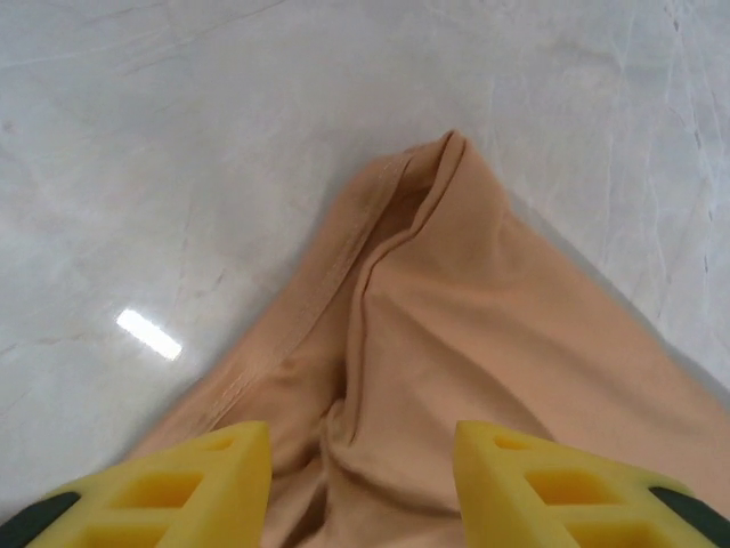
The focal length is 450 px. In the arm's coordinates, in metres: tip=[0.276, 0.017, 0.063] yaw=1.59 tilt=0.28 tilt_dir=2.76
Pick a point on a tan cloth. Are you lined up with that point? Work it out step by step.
Tan cloth: at (427, 314)
Where the gripper would land: (346, 373)
Error right in the image ≈ 0.023 m
Error up in the image ≈ 0.017 m
Image right, in the arm's axes = (cos(yaw), sin(yaw)) = (cos(1.59), sin(1.59)) = (-0.019, 1.000)
Image up, in the arm's axes = (-sin(yaw), cos(yaw)) = (-1.000, -0.019)
Move = error right × image right + error up × image up = 0.023 × (-0.019, 1.000) + 0.017 × (-1.000, -0.019) = (-0.017, 0.023) m
New position = tip + move = (0.276, 0.017) + (-0.017, 0.023) = (0.259, 0.040) m
Length of the move = √((-0.017)² + 0.023²) = 0.029 m
Lined up (within 0.02 m)? 0.029 ≥ 0.02, so no
